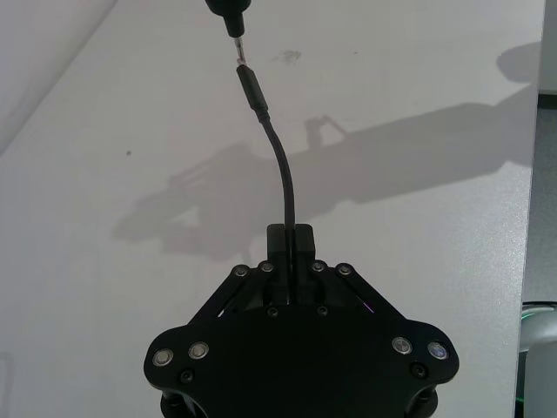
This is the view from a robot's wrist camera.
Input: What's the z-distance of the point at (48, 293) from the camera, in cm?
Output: The camera is 29.6 cm from the point at (48, 293).
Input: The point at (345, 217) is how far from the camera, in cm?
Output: Its depth is about 25.4 cm.
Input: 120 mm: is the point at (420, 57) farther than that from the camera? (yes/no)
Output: Yes.
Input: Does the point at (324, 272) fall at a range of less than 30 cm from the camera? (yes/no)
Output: Yes.
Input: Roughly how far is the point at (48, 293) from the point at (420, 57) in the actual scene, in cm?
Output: Around 38.4 cm, point to point.
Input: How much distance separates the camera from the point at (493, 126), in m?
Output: About 0.253 m from the camera.
